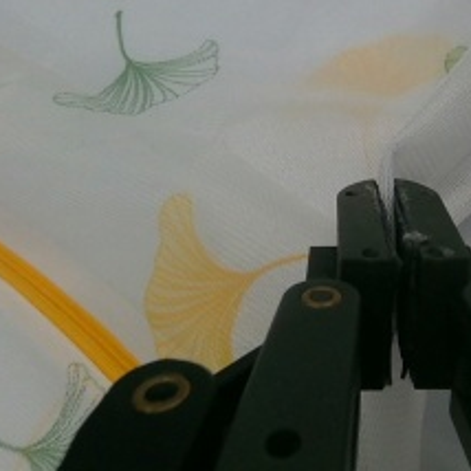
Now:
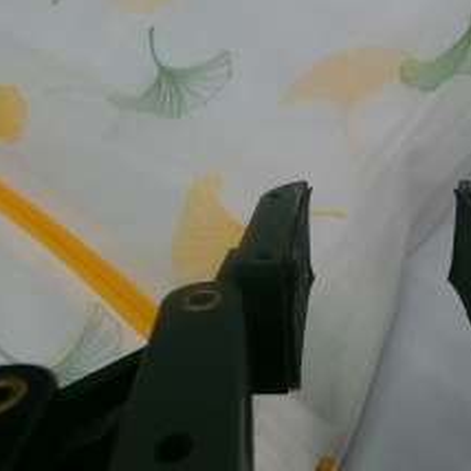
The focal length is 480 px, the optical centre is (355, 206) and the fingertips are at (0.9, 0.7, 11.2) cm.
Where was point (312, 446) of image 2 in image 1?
out of view
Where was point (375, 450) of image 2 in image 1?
out of view
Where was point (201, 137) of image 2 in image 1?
[173, 144]
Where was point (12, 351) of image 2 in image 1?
out of view
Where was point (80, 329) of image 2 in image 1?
[62, 395]
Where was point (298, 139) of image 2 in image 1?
[290, 145]
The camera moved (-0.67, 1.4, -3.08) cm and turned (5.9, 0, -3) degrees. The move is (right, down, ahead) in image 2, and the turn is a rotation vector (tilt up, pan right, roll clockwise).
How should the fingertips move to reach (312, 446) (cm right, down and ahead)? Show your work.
Same point in image 1: out of view, so can't triangulate
Depth ~ 14.2 cm
Right of the camera = (x - centre x) * depth / focal length = (312 - 355) * 14.2 / 480 = -1.3 cm
Down from the camera = (y - centre y) * depth / focal length = (446 - 206) * 14.2 / 480 = 7.1 cm
Offset = (right, down, depth) - fingertips = (-1.3, 7.1, 14.2) - (0.9, 0.7, 11.2) = (-2.2, 6.4, 3.0) cm
Between the fingers? no
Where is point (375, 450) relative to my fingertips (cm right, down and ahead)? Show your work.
Same point in image 1: out of view, so can't triangulate
Depth ~ 13.8 cm
Right of the camera = (x - centre x) * depth / focal length = (375 - 355) * 13.8 / 480 = 0.6 cm
Down from the camera = (y - centre y) * depth / focal length = (450 - 206) * 13.8 / 480 = 7.0 cm
Offset = (right, down, depth) - fingertips = (0.6, 7.0, 13.8) - (0.9, 0.7, 11.2) = (-0.3, 6.3, 2.6) cm
Between the fingers? no
